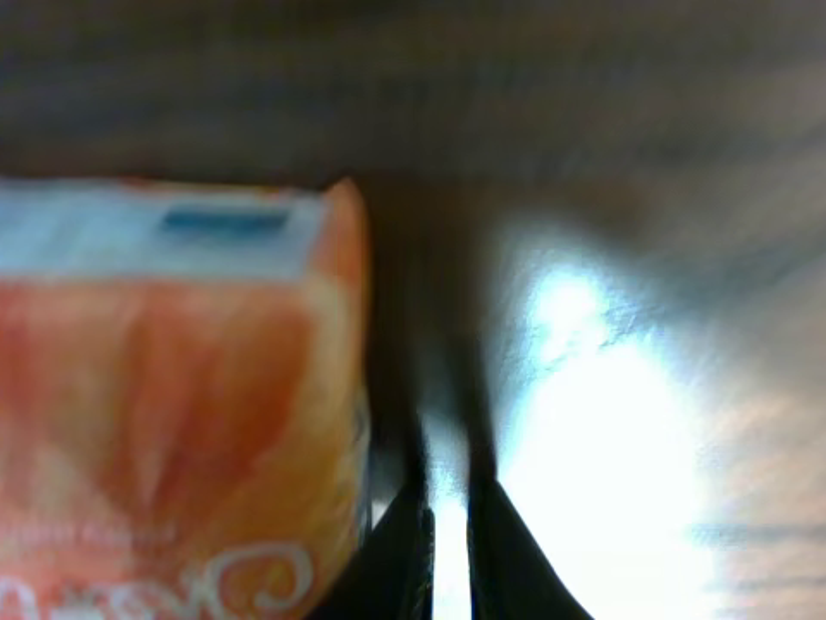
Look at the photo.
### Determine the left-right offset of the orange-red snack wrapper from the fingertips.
35 millimetres to the left.

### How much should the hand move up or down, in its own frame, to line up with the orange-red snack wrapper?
44 millimetres up.

